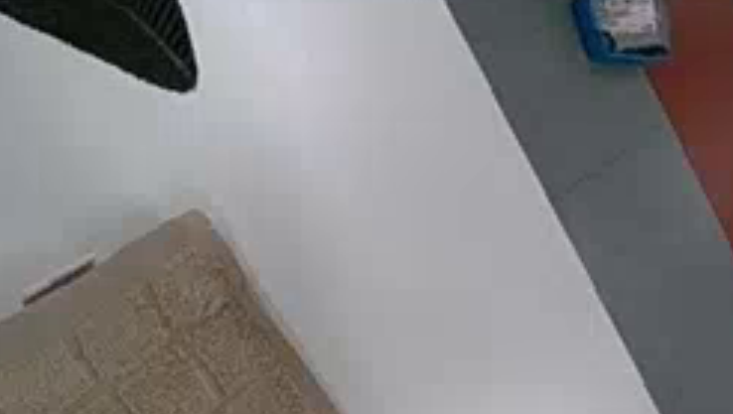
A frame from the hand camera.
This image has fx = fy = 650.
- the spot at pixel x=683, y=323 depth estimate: 67.9 in
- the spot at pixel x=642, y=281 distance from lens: 66.0 in
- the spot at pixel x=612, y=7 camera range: 68.9 in
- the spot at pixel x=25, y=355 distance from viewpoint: 9.3 in
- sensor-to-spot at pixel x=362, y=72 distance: 13.4 in
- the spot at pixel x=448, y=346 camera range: 12.6 in
